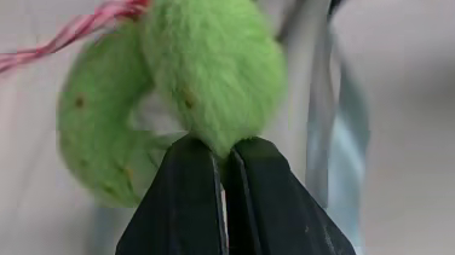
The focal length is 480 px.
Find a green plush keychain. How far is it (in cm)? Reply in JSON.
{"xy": [202, 50], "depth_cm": 9.0}
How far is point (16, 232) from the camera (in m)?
0.358
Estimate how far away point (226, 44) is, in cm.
9.2
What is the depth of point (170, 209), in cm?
7.0
